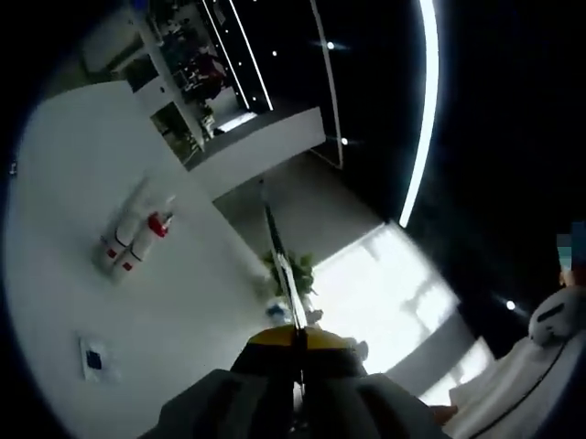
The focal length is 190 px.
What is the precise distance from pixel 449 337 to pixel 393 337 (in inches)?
34.59

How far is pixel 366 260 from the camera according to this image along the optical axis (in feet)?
8.556

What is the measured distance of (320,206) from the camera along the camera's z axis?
10.339 feet

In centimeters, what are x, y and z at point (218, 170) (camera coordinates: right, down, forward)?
(-123.1, -101.8, 256.5)

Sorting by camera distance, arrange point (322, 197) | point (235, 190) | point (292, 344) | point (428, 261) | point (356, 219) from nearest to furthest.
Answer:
point (292, 344) → point (428, 261) → point (356, 219) → point (322, 197) → point (235, 190)

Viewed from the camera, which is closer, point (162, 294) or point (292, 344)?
point (292, 344)

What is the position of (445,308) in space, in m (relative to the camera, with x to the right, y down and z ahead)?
(1.992, 0.962, 2.012)

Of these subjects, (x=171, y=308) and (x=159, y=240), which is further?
(x=159, y=240)

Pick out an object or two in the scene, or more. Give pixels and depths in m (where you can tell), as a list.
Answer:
- skincare bottles [135,240]: 0.204 m
- desk [110,274]
- small dark card [94,358]

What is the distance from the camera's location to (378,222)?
2861 millimetres

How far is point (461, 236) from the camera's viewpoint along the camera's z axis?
189.8 cm

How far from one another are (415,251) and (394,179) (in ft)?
3.746

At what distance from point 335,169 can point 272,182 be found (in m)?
1.234

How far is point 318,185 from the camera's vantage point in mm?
3382

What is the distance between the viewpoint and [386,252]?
260.9cm

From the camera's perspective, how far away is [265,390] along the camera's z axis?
0.167 feet

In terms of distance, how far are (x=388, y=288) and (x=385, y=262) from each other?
390 mm

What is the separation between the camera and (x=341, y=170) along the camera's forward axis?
3.464 meters
